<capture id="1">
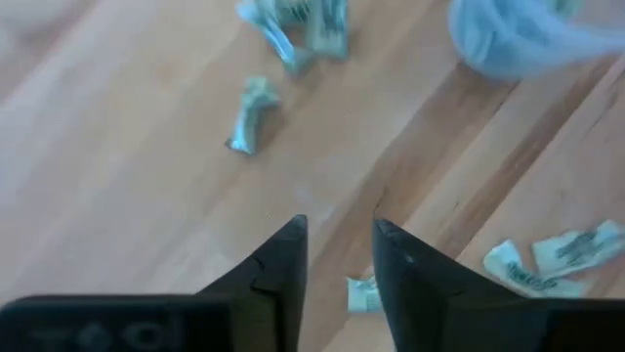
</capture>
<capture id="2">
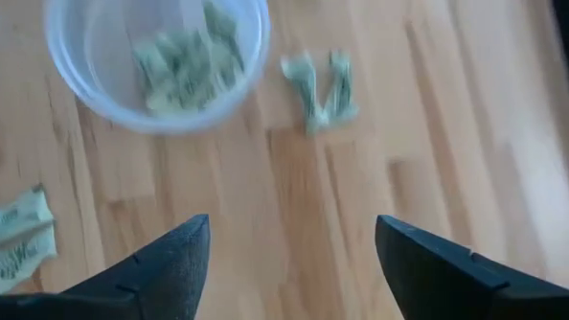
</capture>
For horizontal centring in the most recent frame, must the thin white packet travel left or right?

right

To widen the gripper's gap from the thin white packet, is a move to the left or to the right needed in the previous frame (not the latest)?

left

